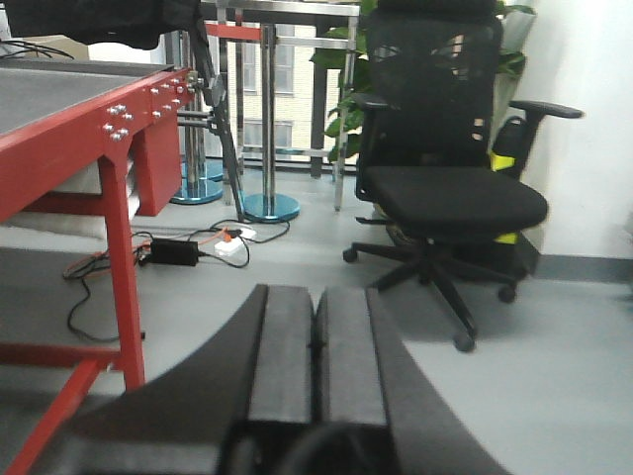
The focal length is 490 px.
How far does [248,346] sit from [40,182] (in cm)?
78.6

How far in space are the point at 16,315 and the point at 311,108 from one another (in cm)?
196.6

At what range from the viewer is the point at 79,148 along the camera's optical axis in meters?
0.88

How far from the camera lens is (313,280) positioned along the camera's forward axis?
185.9cm

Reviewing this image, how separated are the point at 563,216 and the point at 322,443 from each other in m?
2.00

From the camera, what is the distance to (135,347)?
3.993 ft

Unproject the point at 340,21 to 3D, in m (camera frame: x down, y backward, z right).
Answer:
(-0.960, -2.449, 0.179)

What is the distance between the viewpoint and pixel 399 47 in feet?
5.47

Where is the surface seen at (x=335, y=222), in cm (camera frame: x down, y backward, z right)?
(4.0, -237.2, 15.0)

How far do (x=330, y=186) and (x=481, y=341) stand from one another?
1.48 meters

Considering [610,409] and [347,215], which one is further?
[347,215]

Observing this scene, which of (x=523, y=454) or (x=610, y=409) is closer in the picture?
(x=523, y=454)

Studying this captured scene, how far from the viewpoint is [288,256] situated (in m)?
2.03

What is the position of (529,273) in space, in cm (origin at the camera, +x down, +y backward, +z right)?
(23.7, -194.5, 88.9)

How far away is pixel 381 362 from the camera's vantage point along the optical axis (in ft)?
0.29

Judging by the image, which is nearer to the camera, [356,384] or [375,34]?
[356,384]

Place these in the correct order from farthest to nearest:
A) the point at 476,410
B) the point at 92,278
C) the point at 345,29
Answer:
the point at 345,29 > the point at 92,278 > the point at 476,410

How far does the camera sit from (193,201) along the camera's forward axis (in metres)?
2.52

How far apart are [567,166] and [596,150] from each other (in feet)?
0.35

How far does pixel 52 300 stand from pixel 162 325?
0.43 metres

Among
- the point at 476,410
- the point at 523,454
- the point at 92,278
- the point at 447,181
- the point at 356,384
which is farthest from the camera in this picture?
the point at 92,278

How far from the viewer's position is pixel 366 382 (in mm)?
83

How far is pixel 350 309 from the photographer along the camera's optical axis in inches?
4.16
